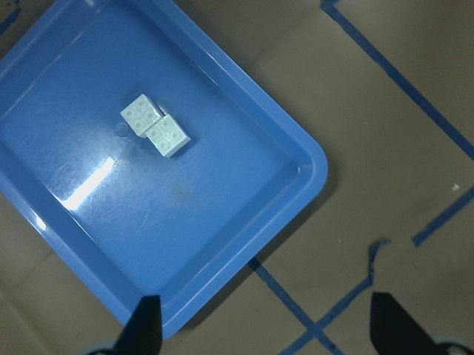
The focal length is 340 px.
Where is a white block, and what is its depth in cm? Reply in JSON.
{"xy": [168, 137], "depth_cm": 35.0}
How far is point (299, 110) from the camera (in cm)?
35.9
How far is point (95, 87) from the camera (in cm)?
37.8
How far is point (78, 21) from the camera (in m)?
0.369
